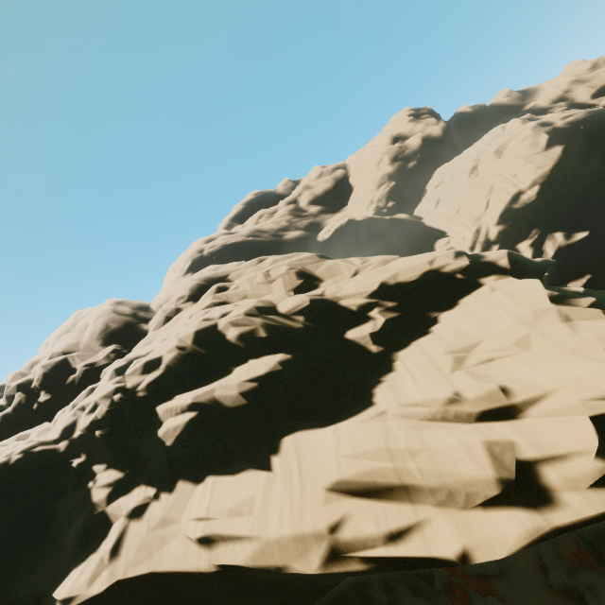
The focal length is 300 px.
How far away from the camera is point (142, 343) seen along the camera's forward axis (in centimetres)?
1945

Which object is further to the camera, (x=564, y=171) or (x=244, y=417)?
(x=564, y=171)

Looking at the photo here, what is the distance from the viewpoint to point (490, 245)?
49.6 m

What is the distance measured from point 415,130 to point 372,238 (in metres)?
32.4

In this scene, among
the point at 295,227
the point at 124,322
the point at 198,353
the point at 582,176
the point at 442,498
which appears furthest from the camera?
the point at 295,227

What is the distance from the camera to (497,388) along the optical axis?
7699 millimetres

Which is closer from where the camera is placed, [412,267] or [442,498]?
[442,498]

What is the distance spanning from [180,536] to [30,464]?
8482mm

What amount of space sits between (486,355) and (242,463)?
8.47 m

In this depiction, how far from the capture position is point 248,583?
8.20 meters

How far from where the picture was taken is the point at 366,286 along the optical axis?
13750mm

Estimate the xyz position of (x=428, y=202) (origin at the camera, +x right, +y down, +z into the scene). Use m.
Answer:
(25.32, -20.01, 60.69)

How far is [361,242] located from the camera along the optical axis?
6481 centimetres

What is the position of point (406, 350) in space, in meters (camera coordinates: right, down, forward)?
(3.84, 1.77, 11.23)

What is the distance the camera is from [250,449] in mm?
10172

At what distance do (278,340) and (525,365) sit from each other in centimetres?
820

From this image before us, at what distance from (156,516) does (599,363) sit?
1344cm

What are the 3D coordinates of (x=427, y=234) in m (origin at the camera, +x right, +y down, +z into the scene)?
(24.39, -13.16, 58.91)

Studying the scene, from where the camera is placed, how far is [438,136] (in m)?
69.5

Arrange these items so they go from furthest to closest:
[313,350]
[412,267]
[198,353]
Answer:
[412,267] → [198,353] → [313,350]

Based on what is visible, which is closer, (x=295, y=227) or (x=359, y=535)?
(x=359, y=535)

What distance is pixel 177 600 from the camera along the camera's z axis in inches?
354

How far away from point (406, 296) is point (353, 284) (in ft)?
8.52
